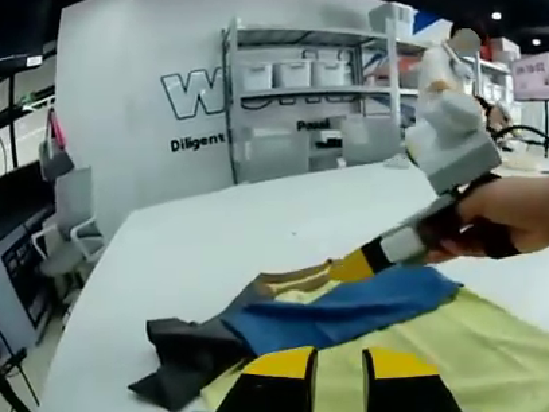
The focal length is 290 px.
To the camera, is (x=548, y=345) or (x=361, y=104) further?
(x=361, y=104)

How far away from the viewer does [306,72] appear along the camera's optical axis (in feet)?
7.234

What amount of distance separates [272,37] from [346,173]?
1.852 m

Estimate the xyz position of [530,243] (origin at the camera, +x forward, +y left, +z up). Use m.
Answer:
(0.150, -0.192, -0.026)

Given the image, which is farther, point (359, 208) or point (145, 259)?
point (359, 208)

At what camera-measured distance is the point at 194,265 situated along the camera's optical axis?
52.6 centimetres

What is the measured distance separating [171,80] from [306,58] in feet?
4.559

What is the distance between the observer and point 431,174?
0.193m

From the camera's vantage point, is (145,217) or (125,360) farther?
(145,217)

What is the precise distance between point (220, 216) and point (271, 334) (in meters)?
0.539

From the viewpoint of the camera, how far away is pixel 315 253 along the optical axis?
50.1 cm

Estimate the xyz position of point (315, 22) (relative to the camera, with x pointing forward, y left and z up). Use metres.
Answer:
(2.643, -0.335, 2.010)

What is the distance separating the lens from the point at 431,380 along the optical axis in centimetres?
6.9

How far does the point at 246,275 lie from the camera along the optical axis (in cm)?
46.2

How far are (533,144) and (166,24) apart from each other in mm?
3303

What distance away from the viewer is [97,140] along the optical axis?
2202 mm

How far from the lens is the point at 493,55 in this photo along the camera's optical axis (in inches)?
132.71

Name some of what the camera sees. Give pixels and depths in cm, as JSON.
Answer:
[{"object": "pale yellow sheet", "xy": [506, 358], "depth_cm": 18.5}, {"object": "long white table", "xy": [236, 236], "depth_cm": 63.9}]
